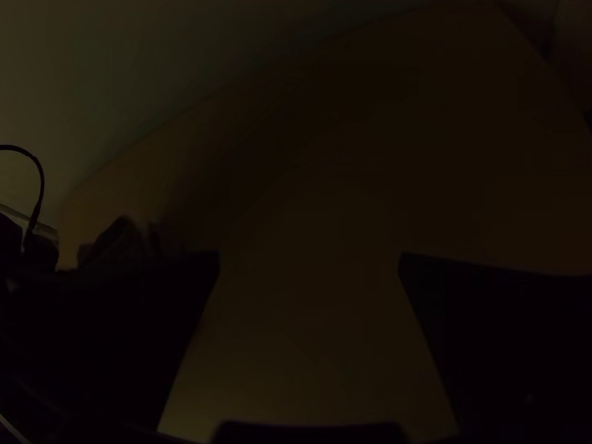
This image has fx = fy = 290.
[request] Find the depth of the spot at pixel (165, 246). Answer in mm.
[reply] 409 mm
[request] Find the depth of the spot at pixel (381, 185). Answer in mm.
[reply] 290 mm
[request] Find the depth of the spot at pixel (423, 192). Answer in mm.
[reply] 269 mm
[request] Find the depth of the spot at pixel (306, 34). Answer in mm.
[reply] 383 mm
